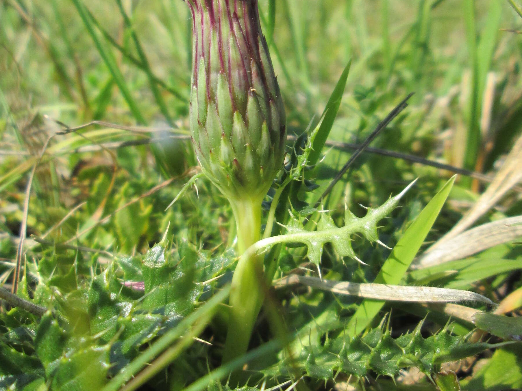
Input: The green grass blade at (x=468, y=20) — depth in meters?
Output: 0.114 metres.
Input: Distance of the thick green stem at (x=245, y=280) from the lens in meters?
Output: 0.078 metres.
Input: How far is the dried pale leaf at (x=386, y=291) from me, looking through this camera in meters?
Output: 0.079 metres.
